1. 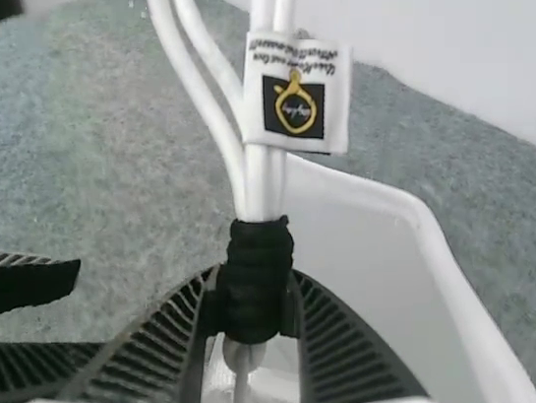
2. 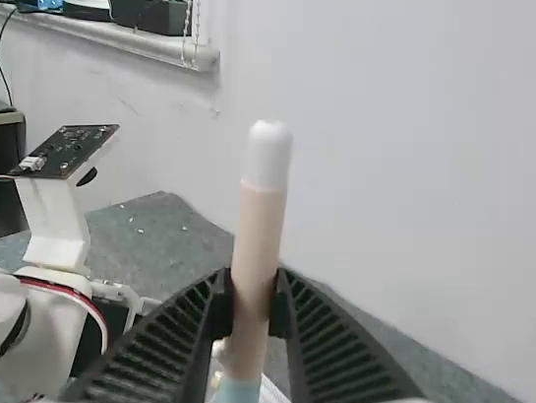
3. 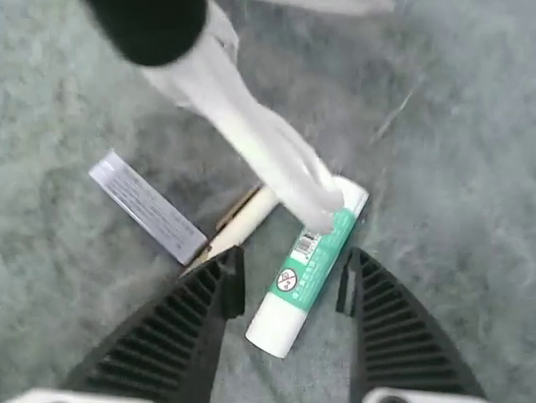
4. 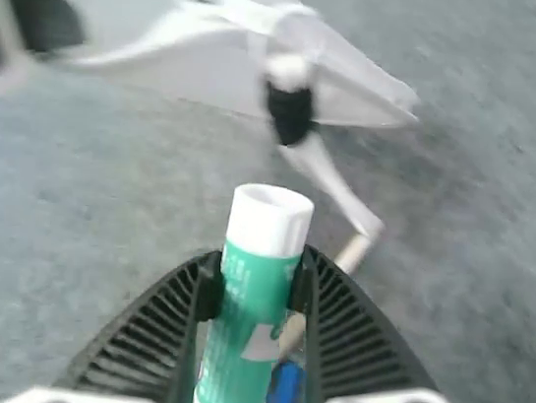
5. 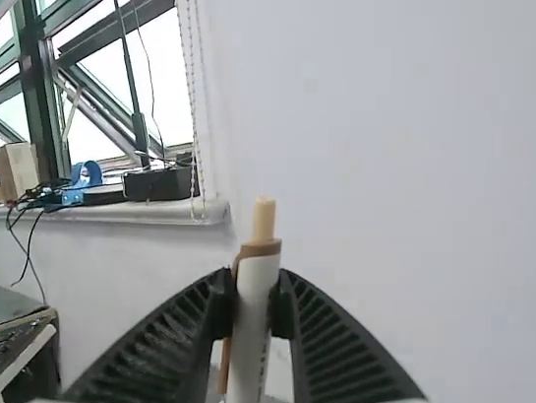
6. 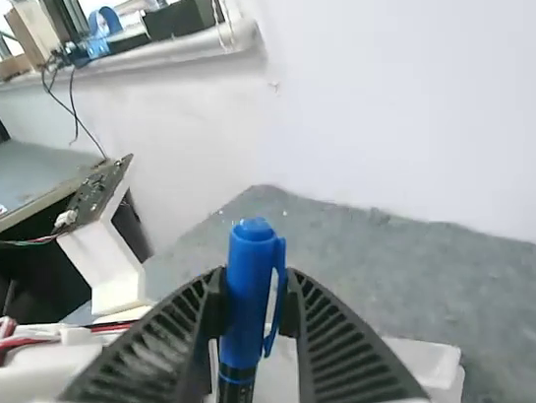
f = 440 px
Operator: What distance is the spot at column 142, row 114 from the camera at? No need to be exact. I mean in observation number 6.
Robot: 39 inches.
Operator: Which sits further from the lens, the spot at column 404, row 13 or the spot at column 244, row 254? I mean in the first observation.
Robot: The spot at column 404, row 13.
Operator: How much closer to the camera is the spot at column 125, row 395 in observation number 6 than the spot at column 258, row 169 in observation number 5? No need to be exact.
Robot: 19 inches.
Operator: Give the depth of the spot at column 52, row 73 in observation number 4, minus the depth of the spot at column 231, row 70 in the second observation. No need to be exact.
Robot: -7 inches.
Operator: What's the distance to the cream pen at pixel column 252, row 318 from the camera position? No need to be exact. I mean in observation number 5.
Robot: 5 inches.
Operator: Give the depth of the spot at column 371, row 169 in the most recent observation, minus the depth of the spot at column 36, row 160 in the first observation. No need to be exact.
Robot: 9 inches.
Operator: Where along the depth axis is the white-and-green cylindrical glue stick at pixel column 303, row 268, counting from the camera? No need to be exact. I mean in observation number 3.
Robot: 7 inches.
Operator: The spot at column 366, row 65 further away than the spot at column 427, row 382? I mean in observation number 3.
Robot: Yes.
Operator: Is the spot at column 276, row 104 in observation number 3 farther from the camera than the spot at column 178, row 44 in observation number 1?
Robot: Yes.
